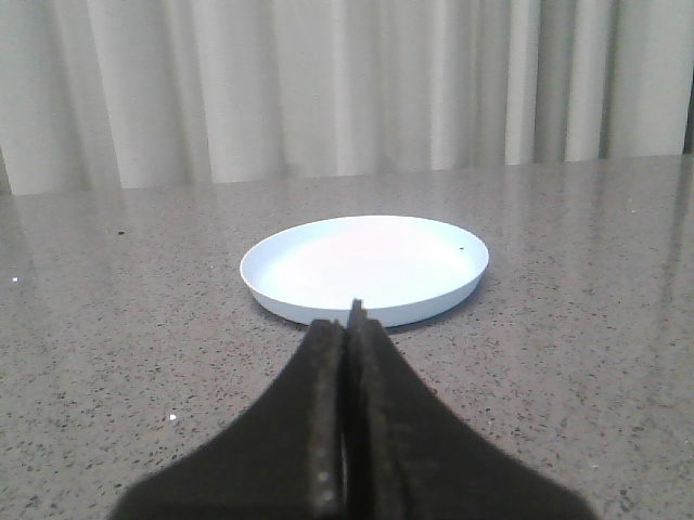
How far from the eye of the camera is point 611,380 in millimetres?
270

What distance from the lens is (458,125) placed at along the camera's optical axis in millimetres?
732

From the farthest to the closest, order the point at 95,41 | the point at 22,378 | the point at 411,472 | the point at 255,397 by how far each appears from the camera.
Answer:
the point at 95,41 > the point at 22,378 > the point at 255,397 > the point at 411,472

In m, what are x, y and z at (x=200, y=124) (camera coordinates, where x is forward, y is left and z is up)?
(0.744, 0.206, 0.156)

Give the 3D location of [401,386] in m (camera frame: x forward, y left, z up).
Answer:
(0.088, -0.009, -0.025)

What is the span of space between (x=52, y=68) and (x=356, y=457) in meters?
0.796

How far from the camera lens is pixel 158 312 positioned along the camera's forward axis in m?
0.377

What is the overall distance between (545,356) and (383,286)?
13.2 centimetres

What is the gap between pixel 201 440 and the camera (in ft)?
0.813

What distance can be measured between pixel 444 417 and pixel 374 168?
0.691m

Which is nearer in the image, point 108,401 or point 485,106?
point 108,401

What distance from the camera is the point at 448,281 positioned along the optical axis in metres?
0.394

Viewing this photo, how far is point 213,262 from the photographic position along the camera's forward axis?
0.466 m

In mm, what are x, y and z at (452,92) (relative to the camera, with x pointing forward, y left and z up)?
(715, -141, 192)

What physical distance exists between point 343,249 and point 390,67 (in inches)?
14.27

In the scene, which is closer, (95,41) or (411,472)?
(411,472)

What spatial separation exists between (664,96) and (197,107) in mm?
634

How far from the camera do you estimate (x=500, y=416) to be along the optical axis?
0.249 m

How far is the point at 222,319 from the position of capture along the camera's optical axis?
14.26 inches

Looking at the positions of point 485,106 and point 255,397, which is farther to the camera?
point 485,106

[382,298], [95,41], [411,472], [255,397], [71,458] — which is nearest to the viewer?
[411,472]

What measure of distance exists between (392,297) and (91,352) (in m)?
0.196

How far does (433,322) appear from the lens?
1.111 feet
